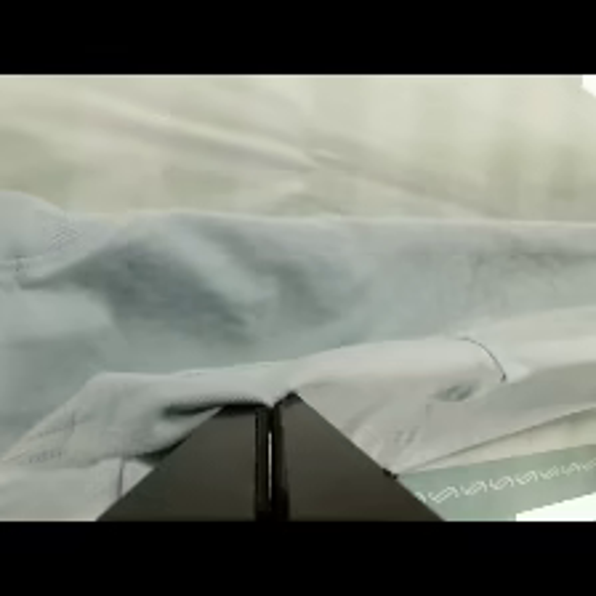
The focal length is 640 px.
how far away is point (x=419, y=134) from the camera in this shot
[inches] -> 14.8 inches.
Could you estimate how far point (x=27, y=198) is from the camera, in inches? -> 9.6 inches.
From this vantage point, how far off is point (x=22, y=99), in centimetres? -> 24.1 centimetres.
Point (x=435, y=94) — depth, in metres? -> 0.381 metres.
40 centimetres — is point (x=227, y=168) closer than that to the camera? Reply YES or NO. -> YES.
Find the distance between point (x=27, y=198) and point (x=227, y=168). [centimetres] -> 9.3 centimetres.
